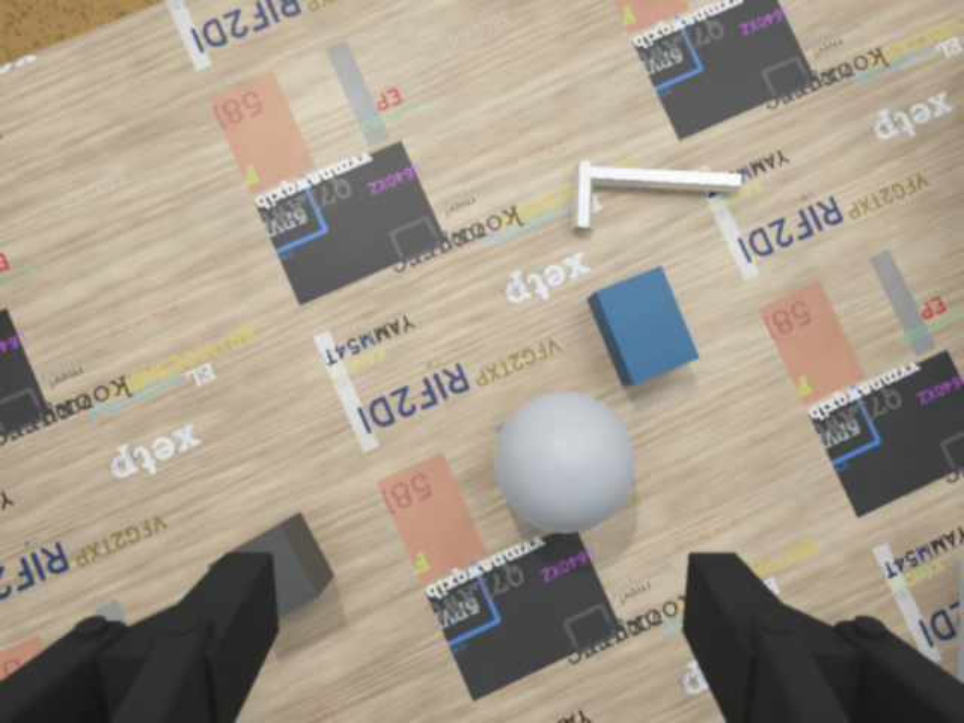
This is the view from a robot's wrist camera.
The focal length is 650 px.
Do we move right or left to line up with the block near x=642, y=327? right
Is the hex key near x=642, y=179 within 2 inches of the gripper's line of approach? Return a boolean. false
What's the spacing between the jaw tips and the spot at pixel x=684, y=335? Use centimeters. approximately 19.2 centimeters
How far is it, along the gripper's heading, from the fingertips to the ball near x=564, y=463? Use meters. approximately 0.114 meters
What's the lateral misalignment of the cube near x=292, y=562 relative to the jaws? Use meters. left 0.078 meters
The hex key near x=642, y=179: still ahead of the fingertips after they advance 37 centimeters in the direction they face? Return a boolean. false
